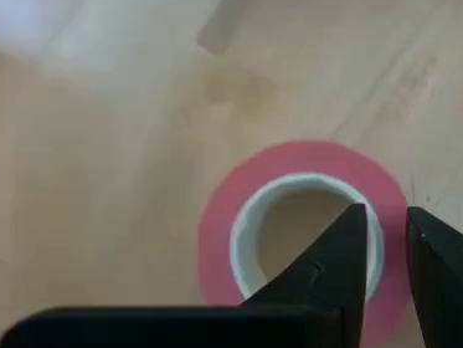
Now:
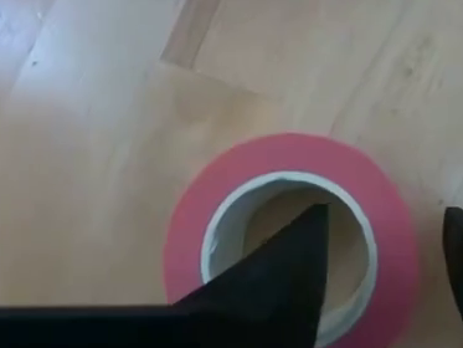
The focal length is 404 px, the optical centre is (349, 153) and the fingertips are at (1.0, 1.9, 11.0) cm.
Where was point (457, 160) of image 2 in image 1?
[445, 167]
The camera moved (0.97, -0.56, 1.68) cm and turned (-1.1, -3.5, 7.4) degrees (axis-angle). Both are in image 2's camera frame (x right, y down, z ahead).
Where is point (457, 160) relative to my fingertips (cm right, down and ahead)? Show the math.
Match in image 1: (445, 167)
Lens distortion: small
Corrected for the turn = (445, 167) rotated by (1.1, 3.5, -7.4) degrees = (472, 145)
Shift in x = 472 - 457 = 15 px
Pixels from centre = 472 - 349 = 123 px
Depth = (focal length · move right - pixels from centre · move ahead) / shift = (404 · 0.97 - 123 · 1.68) / 15 = (391.88 - 206.64) / 15 = 185.24 / 15 = 12.3 cm
Right of the camera = (x - centre x) · depth / focal length = (457 - 349) · 12.3 / 404 = 3.3 cm
Down from the camera = (y - centre y) · depth / focal length = (160 - 153) · 12.3 / 404 = 0.2 cm
From the fingertips = (right, down, depth) - fingertips = (3.3, 0.2, 12.3) - (1.0, 1.9, 11.0) = (2.3, -1.7, 1.3) cm
Between the fingers? no
